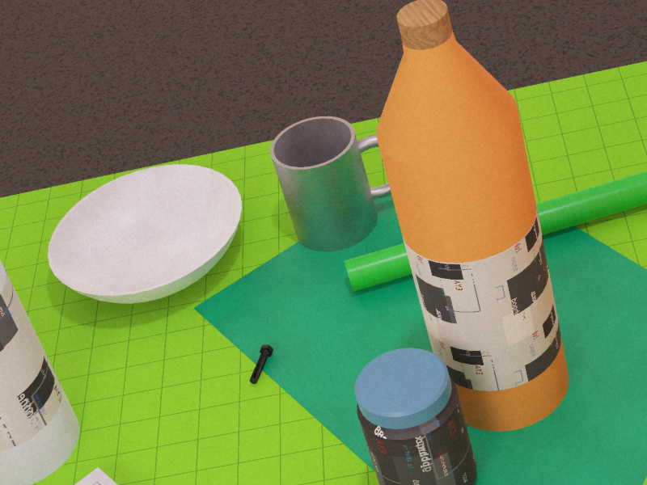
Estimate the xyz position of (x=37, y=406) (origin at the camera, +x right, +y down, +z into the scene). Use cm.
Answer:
(-20.4, 11.7, 109.2)

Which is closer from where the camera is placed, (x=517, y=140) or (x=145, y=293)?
(x=517, y=140)

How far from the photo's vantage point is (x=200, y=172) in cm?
130.5

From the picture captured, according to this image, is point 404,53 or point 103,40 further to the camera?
point 103,40

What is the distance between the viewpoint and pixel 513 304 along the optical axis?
0.980 meters

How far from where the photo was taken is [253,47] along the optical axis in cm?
277.3

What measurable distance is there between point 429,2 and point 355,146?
1.046 feet

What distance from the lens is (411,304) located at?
1.170 metres

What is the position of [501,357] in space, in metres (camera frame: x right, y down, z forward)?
(0.117, 0.076, 1.004)

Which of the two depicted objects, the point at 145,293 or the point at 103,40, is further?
the point at 103,40

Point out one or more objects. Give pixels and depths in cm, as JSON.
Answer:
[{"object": "bowl", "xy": [145, 234], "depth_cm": 131.3}, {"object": "bottle", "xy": [471, 226], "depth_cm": 93.5}]

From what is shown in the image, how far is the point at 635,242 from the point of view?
1.166 m

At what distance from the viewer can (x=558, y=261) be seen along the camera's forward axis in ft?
3.831

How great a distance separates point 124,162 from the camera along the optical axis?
8.475ft

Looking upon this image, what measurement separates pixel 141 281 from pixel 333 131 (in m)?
0.201

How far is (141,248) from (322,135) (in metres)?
0.186

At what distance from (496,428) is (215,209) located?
35.8 cm

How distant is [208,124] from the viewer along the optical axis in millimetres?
2612
